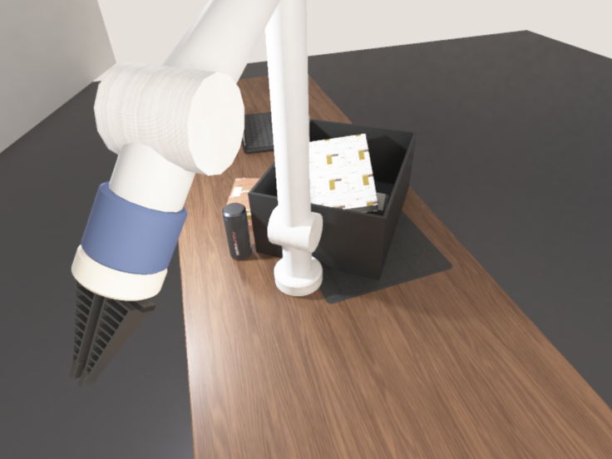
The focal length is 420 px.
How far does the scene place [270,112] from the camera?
162.8 cm

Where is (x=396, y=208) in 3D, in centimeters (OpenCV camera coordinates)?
(20.9, -4.9, 96.8)

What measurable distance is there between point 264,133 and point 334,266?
72.1 centimetres

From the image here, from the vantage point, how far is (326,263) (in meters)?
0.94

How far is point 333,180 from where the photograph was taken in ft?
3.38

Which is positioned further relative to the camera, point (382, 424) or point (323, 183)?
point (323, 183)

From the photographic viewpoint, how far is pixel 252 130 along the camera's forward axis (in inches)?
59.38

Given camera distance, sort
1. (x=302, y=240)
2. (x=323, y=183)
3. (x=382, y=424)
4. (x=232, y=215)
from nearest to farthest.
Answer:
(x=382, y=424) → (x=302, y=240) → (x=232, y=215) → (x=323, y=183)

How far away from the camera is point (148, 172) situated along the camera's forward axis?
1.050 feet

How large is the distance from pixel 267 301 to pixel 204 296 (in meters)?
0.14

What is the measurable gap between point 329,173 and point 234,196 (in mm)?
274

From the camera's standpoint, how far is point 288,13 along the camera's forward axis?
576 mm

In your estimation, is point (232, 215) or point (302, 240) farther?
point (232, 215)

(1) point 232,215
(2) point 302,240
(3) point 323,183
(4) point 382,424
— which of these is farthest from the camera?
(3) point 323,183

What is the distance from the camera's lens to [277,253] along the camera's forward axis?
98.2 cm

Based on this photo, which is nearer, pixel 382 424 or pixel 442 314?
pixel 382 424

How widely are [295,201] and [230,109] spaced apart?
1.417 ft

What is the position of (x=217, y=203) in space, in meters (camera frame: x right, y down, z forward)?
(-0.249, -0.074, 1.174)

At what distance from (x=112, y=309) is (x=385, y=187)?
3.105ft

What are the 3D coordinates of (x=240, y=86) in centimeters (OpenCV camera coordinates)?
(-29.7, -65.0, 189.8)

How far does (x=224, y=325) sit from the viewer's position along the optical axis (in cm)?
83.7

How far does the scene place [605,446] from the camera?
0.64 meters

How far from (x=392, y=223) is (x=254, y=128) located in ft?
2.51
